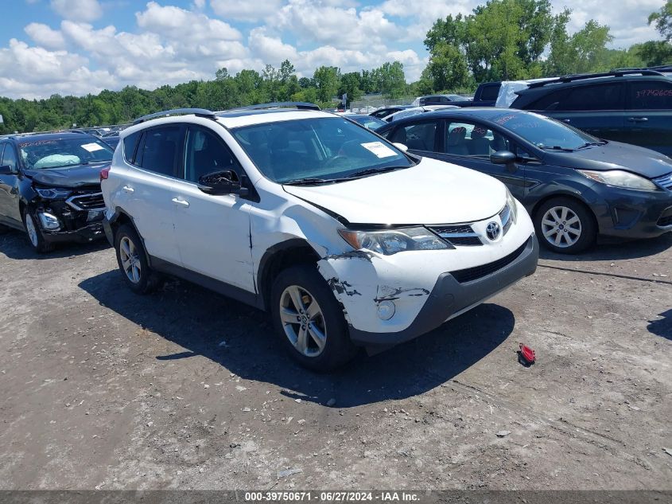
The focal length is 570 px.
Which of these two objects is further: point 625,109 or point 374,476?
point 625,109

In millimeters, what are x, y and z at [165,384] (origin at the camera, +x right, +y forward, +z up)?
(-1288, 4348, -999)

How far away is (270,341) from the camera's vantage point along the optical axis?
488cm

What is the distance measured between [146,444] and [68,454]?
1.61ft

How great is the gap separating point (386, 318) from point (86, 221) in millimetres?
6347

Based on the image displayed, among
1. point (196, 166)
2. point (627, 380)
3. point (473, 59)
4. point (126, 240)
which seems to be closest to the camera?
point (627, 380)

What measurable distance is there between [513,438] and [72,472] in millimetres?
2566

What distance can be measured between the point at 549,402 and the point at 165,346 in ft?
10.5

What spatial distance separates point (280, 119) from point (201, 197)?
1.01 metres

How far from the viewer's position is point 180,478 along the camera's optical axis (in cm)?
321

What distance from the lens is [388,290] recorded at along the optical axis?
11.7 ft

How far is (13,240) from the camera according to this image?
33.9ft

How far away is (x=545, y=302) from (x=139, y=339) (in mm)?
3680

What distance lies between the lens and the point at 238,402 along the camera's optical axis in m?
3.96

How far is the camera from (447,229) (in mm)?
3787

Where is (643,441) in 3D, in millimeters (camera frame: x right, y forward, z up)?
(1644, 3068, -1011)

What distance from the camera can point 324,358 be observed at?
401 cm

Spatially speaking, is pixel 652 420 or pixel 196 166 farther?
pixel 196 166

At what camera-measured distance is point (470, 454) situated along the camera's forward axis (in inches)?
123

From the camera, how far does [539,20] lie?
66.1 metres

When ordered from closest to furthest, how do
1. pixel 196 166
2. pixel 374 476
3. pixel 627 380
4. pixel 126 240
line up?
pixel 374 476 → pixel 627 380 → pixel 196 166 → pixel 126 240

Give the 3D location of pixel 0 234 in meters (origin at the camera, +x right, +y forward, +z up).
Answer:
(-6.35, 10.88, 0.33)

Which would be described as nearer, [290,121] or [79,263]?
[290,121]
